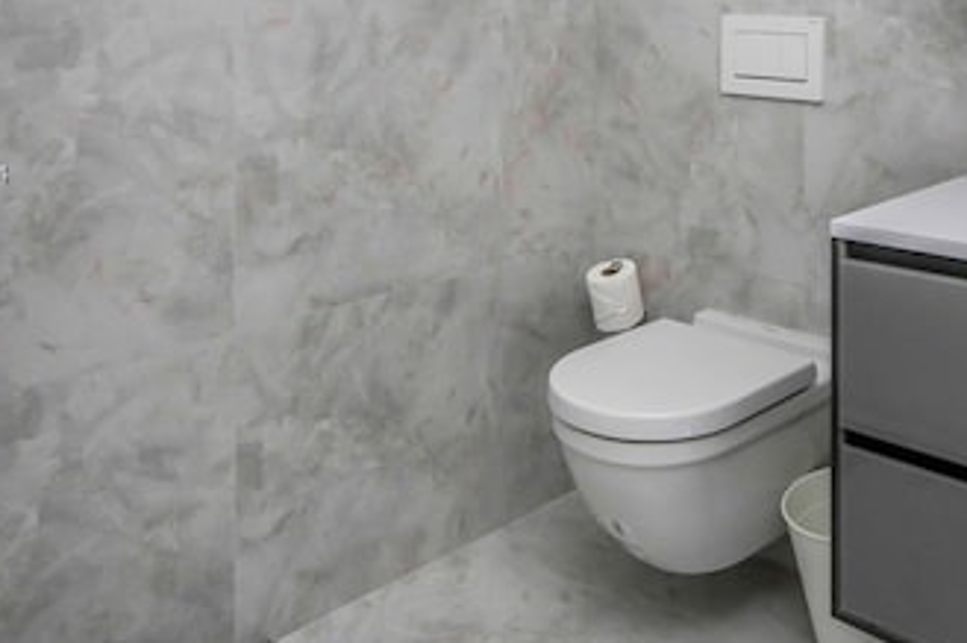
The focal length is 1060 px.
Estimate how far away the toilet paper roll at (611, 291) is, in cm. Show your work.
Endpoints: (607, 259), (623, 332)
Physical size ≈ 16.2 cm
Size in pixels = √((623 − 607)² + (332 − 259)²) = 75 px
Depth = focal length × physical size ÷ size in pixels = 1060 × 16.2 ÷ 75 = 229.0 cm
